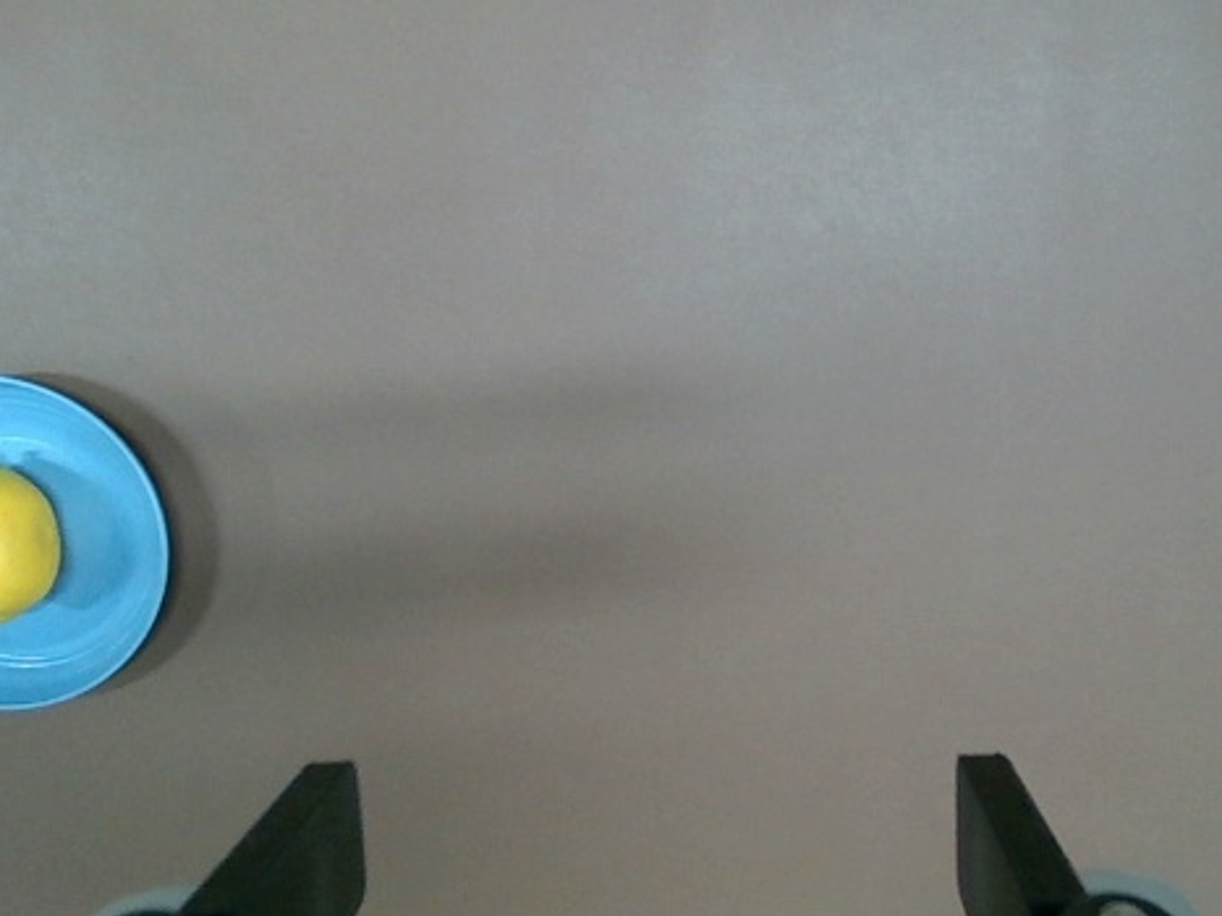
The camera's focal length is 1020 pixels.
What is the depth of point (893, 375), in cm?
60.0
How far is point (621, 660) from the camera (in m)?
0.621
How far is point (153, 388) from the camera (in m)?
0.591
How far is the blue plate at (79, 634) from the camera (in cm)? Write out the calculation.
Actual span: about 19.3 cm
Edge pixels: (27, 383), (27, 707)
Span in the image = 707 - 383 = 324 px
Depth = focal length * actual span / span in the image = 1020 * 19.3 / 324 = 60.8 cm
